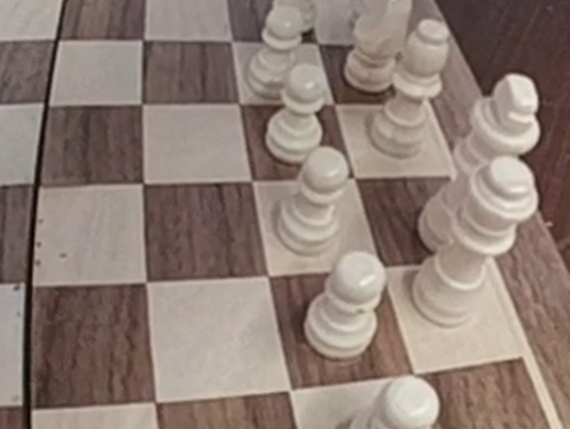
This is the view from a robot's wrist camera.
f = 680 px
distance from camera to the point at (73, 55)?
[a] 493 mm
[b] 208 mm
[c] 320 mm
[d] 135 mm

[b]

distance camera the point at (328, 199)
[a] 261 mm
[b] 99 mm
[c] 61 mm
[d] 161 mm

[d]

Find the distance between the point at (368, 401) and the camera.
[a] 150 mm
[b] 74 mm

[a]

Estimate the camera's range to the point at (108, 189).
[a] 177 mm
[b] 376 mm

[a]

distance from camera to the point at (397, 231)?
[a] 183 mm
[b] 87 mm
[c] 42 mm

[a]

